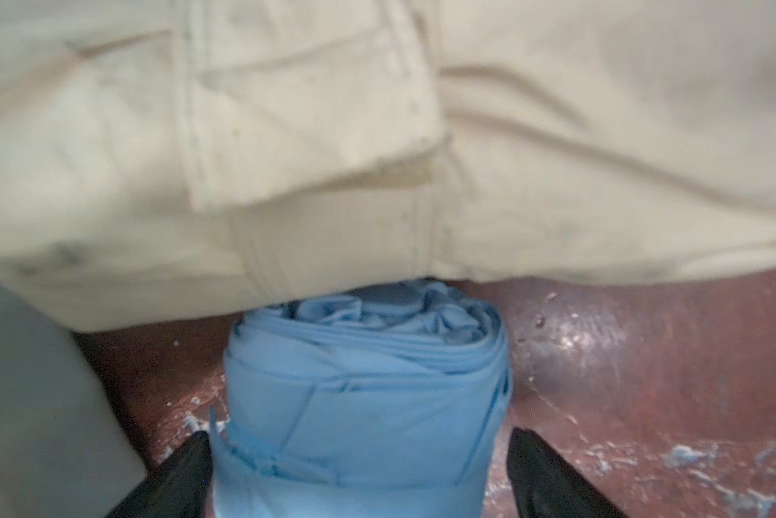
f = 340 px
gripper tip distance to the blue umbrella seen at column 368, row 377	4 centimetres
